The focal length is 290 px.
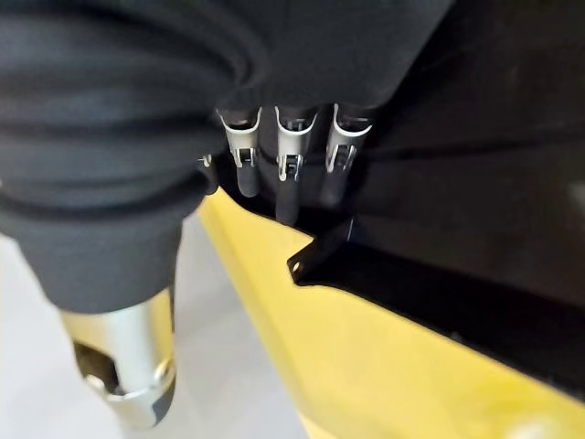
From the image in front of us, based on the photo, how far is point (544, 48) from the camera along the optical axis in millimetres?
89

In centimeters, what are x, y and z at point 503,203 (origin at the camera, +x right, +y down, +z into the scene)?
(9.1, -1.2, 11.7)

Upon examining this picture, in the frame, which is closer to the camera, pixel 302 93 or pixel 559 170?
pixel 302 93

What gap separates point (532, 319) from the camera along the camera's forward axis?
0.114m

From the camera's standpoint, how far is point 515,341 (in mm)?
106

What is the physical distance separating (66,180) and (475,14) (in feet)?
0.435

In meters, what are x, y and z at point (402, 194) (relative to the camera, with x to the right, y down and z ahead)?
(0.063, -0.020, 0.147)

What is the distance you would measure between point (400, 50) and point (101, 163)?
6.9 centimetres

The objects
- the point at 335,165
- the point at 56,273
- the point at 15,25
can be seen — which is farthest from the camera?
the point at 335,165

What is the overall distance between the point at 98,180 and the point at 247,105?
46 millimetres

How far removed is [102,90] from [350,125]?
3.76 inches

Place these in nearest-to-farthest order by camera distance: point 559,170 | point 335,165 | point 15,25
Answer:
point 15,25
point 559,170
point 335,165

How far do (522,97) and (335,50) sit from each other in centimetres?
7.9

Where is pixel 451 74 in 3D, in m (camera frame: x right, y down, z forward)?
(0.066, -0.061, 0.111)

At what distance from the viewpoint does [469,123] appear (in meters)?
0.114

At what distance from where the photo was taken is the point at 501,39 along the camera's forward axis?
3.79 inches

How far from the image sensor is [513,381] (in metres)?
0.145

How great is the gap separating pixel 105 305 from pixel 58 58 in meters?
0.048

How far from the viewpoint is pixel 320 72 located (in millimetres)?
71

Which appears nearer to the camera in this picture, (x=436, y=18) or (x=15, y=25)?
(x=15, y=25)

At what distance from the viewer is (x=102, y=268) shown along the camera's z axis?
0.193 ft

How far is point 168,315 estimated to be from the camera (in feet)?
0.253

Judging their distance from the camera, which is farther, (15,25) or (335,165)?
(335,165)
